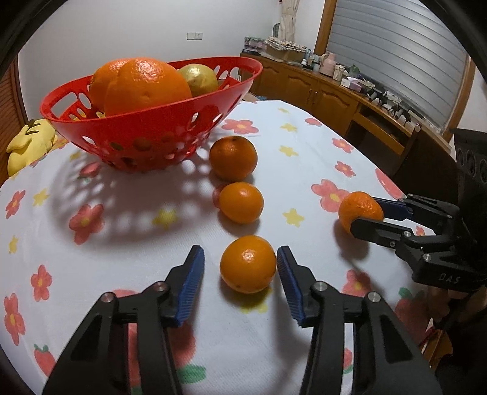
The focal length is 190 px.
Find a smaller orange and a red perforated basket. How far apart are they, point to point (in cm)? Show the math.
Smaller orange: at (248, 263), depth: about 10.1 cm
Red perforated basket: at (146, 134), depth: about 10.5 cm
Gap across the image: about 10.3 cm
Depth gap = 10.5 - 10.1 = 0.4 cm
Distance = sqrt(gap across the image^2 + depth gap^2) = sqrt(10.3^2 + 0.4^2) = 10.3 cm
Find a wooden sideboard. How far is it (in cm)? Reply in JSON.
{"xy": [320, 88], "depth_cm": 116.0}
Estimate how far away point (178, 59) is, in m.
1.444
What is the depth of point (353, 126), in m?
1.134
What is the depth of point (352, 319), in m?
0.061
